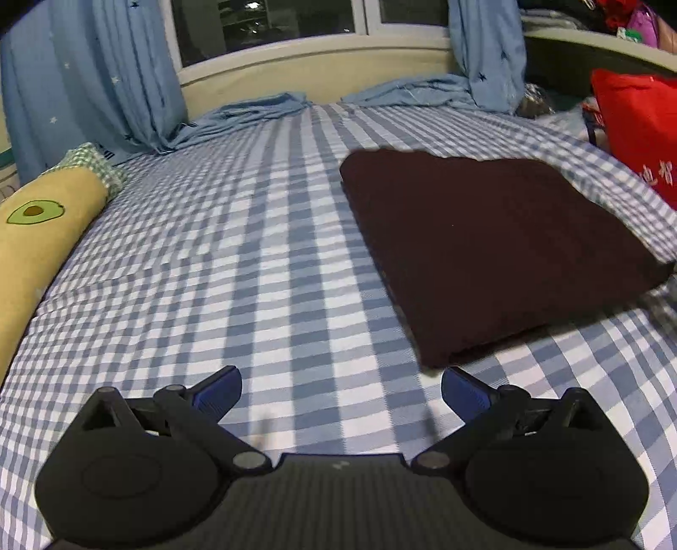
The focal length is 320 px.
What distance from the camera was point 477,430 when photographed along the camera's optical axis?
69mm

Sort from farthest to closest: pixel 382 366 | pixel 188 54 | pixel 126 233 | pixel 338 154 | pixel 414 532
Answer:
pixel 188 54
pixel 338 154
pixel 126 233
pixel 382 366
pixel 414 532

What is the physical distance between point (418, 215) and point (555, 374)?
0.713 ft

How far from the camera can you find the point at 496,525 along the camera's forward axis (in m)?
0.04

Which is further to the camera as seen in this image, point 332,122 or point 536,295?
point 332,122

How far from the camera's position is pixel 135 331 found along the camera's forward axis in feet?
0.94

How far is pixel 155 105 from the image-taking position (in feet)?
2.66

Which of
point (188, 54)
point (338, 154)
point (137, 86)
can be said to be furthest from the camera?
point (188, 54)

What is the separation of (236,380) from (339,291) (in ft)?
0.59

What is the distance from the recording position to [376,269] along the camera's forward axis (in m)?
0.31

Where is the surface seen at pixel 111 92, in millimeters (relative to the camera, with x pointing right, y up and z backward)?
(-875, 764, -758)

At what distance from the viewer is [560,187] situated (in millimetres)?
353

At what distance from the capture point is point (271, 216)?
42.2cm

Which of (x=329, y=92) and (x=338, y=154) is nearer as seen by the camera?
(x=338, y=154)

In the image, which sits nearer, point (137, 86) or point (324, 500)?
point (324, 500)

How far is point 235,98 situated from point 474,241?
117.0 centimetres

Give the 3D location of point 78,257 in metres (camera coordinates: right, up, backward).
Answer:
(-0.512, 0.070, -0.447)

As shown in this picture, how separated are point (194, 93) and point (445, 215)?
1.18 m

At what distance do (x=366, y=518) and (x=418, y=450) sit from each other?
0.15 metres

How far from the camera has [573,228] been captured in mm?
291

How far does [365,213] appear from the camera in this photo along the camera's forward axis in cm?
35.8

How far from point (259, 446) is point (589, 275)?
33.0cm

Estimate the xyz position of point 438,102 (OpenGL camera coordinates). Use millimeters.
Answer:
(335, 667, -914)
